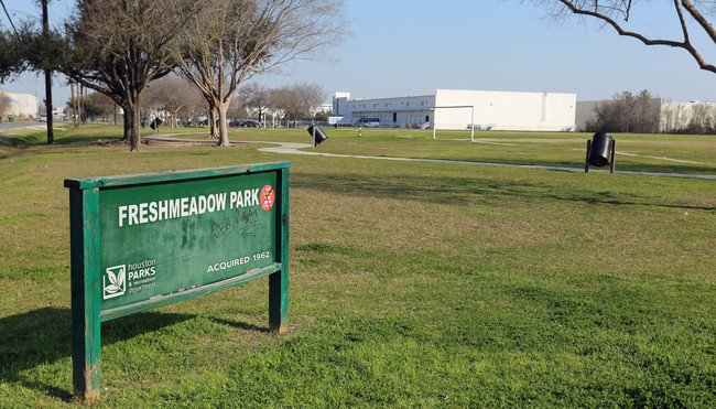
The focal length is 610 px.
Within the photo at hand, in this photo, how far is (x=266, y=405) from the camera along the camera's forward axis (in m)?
3.49

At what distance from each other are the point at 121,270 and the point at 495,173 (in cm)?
1663

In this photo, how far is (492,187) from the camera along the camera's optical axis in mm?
15141

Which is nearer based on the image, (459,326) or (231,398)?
(231,398)

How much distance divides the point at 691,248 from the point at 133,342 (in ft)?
23.8

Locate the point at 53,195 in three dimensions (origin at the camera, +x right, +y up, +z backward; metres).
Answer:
(-6.40, 0.19, -12.77)

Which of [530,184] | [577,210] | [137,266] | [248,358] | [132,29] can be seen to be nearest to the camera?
[137,266]

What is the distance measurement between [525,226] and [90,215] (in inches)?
307

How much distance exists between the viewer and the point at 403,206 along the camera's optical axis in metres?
11.8

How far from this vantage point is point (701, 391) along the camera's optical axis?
358 cm

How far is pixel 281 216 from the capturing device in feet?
14.9

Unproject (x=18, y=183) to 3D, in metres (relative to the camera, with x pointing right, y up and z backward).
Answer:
(-8.80, 0.54, -15.75)

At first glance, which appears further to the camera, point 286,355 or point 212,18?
point 212,18

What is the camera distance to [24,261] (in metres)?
7.04

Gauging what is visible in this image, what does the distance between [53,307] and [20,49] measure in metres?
30.8

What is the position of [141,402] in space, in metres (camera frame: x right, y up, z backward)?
(-1.24, -1.14, -3.48)

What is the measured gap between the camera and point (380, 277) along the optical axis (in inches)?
257

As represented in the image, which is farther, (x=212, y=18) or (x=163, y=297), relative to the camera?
(x=212, y=18)

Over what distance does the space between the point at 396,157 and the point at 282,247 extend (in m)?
22.5

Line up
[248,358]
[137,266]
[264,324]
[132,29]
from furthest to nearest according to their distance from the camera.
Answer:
[132,29], [264,324], [248,358], [137,266]

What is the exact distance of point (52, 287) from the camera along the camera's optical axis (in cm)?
605

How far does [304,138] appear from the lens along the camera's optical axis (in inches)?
1927

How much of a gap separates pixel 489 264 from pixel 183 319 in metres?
3.73
